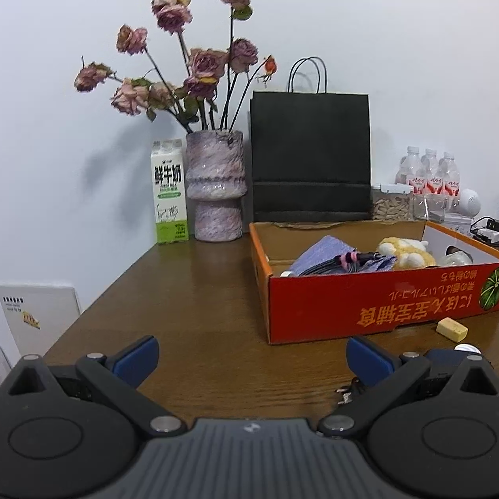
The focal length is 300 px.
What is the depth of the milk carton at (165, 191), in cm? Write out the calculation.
True size ≈ 7.4 cm
Endpoints: (152, 192), (185, 190)
Size in the image = √((185 − 152)² + (192 − 190)²) = 33 px
Distance = focal length × true size / size in the image = 300 × 7.4 / 33 = 67.3 cm
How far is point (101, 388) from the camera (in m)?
0.07
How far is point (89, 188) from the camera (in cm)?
72.4
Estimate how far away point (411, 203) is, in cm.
61.2
